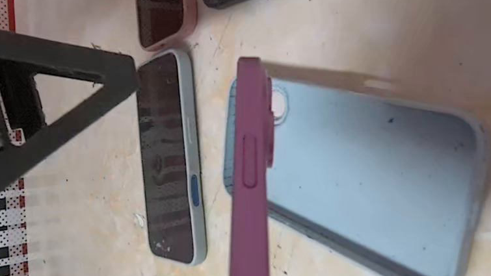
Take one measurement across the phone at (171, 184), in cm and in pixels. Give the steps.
Actual span ≈ 14.7 cm
Endpoints: (161, 53), (178, 261)
Apparent span = √((178 − 161)² + (261 − 53)²) = 209 px
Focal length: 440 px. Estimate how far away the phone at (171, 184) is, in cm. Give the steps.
Depth = focal length × actual span / apparent span = 440 × 14.7 / 209 = 30.9 cm
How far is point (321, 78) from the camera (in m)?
0.23
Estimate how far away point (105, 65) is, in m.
0.19
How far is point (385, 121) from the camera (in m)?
0.20
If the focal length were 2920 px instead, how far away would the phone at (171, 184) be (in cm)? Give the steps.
Depth = focal length × actual span / apparent span = 2920 × 14.7 / 209 = 205.4 cm
